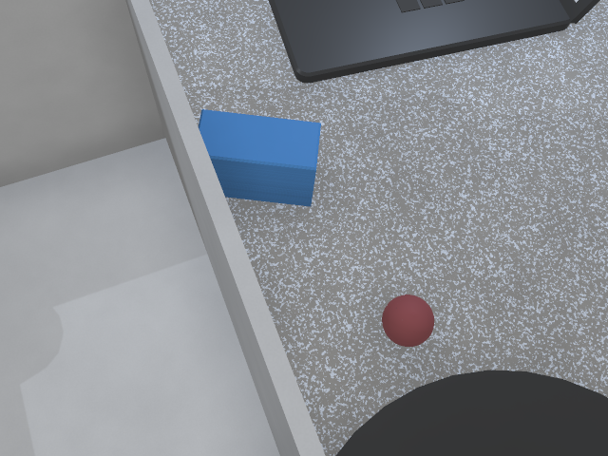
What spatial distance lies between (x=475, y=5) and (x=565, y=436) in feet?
1.075

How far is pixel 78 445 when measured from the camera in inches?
13.32

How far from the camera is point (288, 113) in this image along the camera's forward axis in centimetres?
44.1

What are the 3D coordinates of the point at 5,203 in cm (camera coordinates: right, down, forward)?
(-19.8, -1.6, 39.6)

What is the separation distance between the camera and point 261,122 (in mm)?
373

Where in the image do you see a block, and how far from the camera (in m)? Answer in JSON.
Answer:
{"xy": [262, 156], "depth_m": 0.363}

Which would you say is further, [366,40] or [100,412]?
[366,40]

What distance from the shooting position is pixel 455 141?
439mm

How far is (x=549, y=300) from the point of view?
392 millimetres

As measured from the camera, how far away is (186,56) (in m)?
0.457

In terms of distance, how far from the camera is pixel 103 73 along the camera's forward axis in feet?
1.128

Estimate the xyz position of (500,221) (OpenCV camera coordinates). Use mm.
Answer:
(136, -4, 414)

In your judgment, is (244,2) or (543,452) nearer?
(543,452)

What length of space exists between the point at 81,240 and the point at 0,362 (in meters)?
0.087

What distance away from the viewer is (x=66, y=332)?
0.364 m

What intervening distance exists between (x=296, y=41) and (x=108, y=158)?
0.165m

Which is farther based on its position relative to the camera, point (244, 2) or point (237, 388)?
point (244, 2)

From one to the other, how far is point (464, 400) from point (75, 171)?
11.53 inches
